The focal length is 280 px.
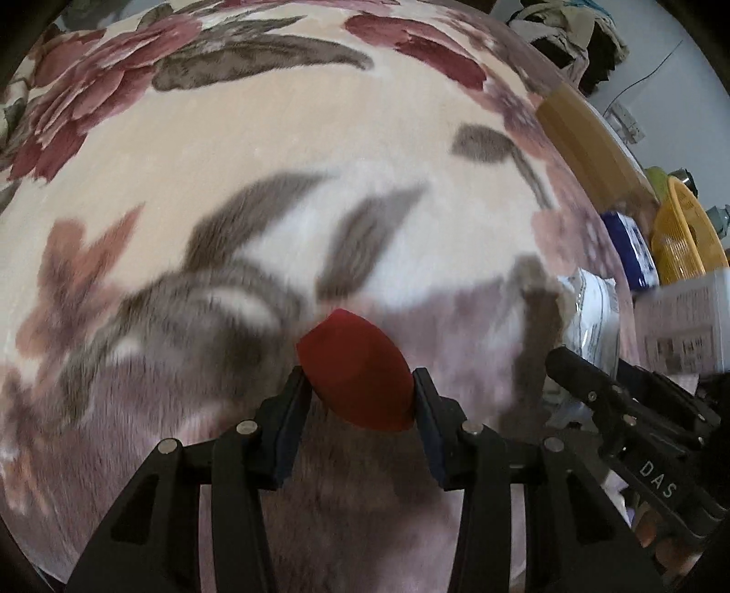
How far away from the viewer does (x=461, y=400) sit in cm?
14.9

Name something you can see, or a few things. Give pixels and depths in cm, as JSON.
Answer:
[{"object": "red sponge", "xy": [359, 372], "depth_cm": 10.3}, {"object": "blanket", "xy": [273, 151], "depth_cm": 15.8}]

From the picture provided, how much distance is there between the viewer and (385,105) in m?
0.185

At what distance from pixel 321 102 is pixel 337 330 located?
18.4cm

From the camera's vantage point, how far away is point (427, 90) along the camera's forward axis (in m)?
0.202

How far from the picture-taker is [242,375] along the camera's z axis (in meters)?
0.125

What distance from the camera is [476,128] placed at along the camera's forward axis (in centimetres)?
20.3

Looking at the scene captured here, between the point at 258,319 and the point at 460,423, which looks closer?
the point at 460,423

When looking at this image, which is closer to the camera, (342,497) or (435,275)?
(342,497)

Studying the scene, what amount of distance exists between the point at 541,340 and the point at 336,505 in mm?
165

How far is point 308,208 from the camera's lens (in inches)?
5.81

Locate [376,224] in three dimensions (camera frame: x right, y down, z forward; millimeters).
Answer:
(7, -47, 159)

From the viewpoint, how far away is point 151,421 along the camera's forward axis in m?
0.107

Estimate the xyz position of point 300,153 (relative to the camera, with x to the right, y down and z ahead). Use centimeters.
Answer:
(-4.1, -9.7, 15.8)

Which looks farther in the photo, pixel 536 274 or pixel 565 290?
pixel 536 274

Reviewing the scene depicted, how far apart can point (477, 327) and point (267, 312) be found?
0.392 feet

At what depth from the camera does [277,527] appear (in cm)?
10.8

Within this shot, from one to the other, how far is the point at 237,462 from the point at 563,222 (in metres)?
0.269
